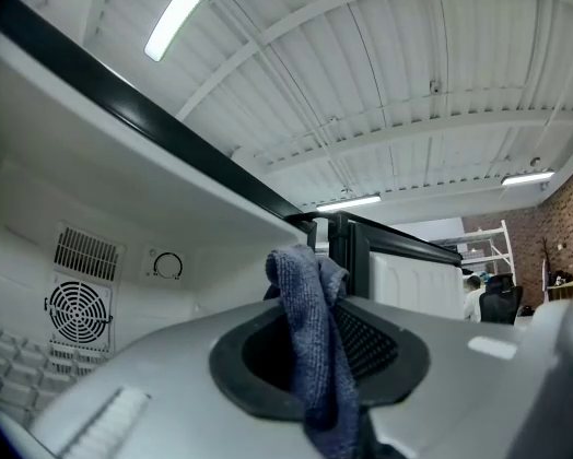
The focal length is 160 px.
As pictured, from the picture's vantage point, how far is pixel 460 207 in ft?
7.076

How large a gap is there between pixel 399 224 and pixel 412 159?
1.704 m

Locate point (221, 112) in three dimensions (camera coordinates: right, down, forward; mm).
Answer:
(-850, -1430, 1733)

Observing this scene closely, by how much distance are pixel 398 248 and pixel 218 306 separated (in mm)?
250

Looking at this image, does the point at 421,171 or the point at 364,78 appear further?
the point at 421,171

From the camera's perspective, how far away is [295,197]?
340.3 centimetres

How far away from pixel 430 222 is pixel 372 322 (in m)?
3.990

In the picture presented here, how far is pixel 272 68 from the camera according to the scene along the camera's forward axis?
1.067 m

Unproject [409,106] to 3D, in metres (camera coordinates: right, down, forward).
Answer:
(1.292, -1.323, 1.201)

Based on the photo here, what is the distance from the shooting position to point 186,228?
187 mm

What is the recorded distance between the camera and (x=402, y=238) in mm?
179

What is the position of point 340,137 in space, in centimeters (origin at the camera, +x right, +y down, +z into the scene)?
(68.4, -120.6, 188.0)

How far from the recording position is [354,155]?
2105 mm

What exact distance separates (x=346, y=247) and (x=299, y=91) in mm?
1876

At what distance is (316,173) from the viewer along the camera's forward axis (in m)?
2.546

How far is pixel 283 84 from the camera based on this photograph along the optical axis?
1.249 m

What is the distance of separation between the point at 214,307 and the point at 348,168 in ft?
8.758

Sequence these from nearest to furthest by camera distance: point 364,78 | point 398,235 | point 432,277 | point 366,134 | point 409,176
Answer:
1. point 398,235
2. point 432,277
3. point 364,78
4. point 366,134
5. point 409,176

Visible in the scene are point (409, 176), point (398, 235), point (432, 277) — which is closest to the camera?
point (398, 235)

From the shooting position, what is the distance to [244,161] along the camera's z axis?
243.8 centimetres

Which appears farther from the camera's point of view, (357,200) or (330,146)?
(357,200)

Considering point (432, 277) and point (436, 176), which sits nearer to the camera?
point (432, 277)

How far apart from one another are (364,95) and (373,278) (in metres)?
1.932
